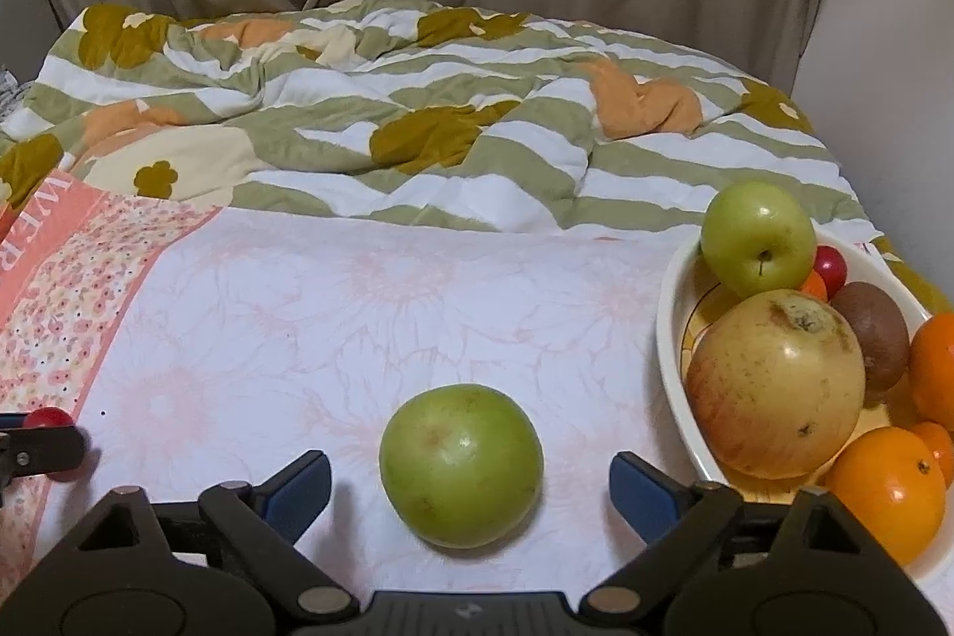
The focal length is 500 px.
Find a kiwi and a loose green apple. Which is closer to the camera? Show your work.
Kiwi: pixel (874, 331), depth ≈ 17.0 cm
Loose green apple: pixel (461, 465), depth ≈ 13.6 cm
Comparison: 13.6 < 17.0
Closer to the camera: loose green apple
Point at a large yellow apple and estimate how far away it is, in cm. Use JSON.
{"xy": [778, 381], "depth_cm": 13.6}
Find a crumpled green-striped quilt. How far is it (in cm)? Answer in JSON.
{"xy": [361, 100], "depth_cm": 64.6}
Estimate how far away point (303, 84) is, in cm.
67.2
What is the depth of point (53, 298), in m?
0.22
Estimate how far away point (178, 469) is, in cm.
17.1
